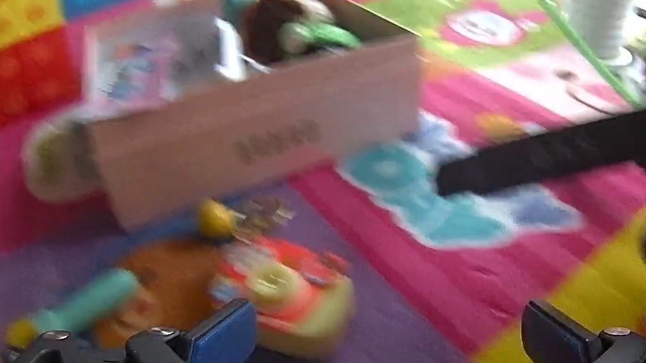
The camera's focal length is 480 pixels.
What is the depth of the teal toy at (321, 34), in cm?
31.1
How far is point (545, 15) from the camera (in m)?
0.51
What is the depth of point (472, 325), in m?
0.20
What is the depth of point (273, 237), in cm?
24.1
